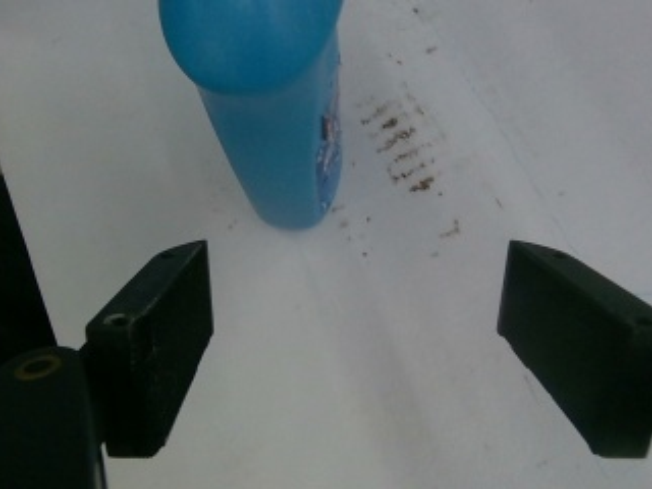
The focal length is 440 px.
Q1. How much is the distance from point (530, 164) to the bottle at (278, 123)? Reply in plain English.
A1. The distance separating point (530, 164) and the bottle at (278, 123) is roughly 194 millimetres.

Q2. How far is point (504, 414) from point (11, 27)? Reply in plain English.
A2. The 3D distance between point (504, 414) and point (11, 27) comes to 405 millimetres.

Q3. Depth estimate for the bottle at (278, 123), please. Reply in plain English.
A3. From the look of it, the bottle at (278, 123) is 142 millimetres from the camera.

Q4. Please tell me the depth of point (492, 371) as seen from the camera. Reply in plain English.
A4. The depth of point (492, 371) is 249 millimetres.

